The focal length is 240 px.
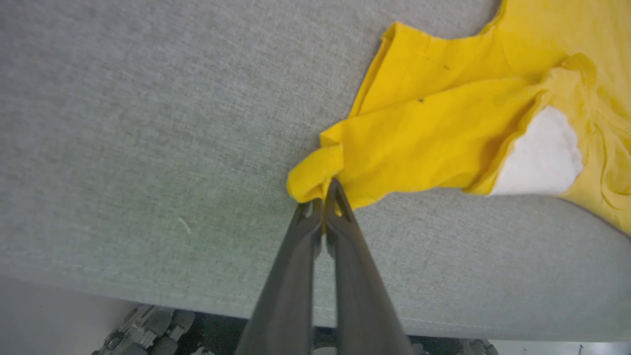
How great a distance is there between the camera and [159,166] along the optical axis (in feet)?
0.310

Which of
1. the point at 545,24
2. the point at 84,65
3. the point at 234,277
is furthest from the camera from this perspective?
the point at 545,24

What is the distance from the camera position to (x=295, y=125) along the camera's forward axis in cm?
11.0

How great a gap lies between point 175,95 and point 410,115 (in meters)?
0.105

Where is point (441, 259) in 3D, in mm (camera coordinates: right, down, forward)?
(80, 57, 149)

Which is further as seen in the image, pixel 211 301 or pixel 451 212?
pixel 451 212

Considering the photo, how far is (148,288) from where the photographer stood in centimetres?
10.3

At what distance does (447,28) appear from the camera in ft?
0.434

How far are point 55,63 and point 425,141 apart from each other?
15.3 cm

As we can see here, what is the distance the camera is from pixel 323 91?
0.370 ft

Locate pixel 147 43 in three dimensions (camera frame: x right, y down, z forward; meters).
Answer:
(-0.061, -0.046, 0.088)

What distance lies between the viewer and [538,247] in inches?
7.01

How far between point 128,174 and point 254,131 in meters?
0.051

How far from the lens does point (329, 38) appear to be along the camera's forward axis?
0.366ft

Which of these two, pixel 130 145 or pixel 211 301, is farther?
pixel 211 301

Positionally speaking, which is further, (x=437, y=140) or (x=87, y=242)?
(x=437, y=140)

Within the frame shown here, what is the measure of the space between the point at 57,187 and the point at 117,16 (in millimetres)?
66

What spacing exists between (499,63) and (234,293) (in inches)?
7.50

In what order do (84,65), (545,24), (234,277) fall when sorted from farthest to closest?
(545,24) > (234,277) > (84,65)

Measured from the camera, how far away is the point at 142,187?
3.71 inches

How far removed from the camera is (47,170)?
8.3cm

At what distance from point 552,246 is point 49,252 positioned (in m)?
0.309

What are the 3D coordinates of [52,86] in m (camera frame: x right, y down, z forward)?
(-0.090, -0.028, 0.080)
